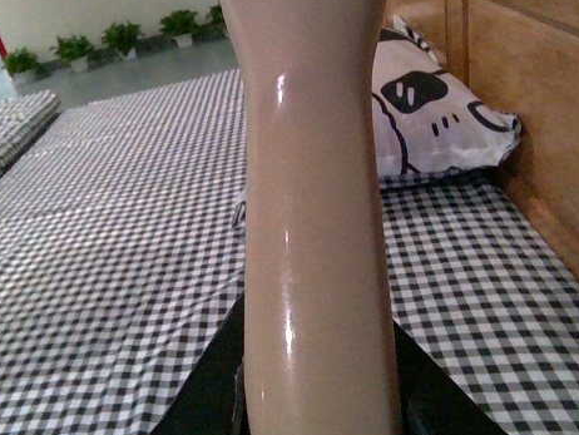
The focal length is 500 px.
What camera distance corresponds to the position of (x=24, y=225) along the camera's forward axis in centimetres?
93.2

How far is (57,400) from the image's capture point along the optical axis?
21.81 inches

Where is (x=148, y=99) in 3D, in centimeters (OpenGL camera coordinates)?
(-41.8, 35.0, -144.7)

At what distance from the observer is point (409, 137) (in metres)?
0.691

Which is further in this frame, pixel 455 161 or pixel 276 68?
pixel 455 161

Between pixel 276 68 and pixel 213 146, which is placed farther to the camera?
pixel 213 146

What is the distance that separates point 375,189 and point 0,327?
0.743 m

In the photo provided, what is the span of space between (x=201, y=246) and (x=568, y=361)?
0.495 meters

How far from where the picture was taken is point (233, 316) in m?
0.091

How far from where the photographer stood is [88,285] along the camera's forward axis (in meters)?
0.729

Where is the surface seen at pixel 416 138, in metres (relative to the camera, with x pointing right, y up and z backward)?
(0.174, 0.109, -0.689)

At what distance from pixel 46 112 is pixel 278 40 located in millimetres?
1530

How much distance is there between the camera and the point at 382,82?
0.724m

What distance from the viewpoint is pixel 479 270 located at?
0.596m

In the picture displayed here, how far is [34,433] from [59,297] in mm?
235

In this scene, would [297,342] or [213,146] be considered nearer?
[297,342]

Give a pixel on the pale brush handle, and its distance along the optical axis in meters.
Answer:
[312, 143], 0.087 meters

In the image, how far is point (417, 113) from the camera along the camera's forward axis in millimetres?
691
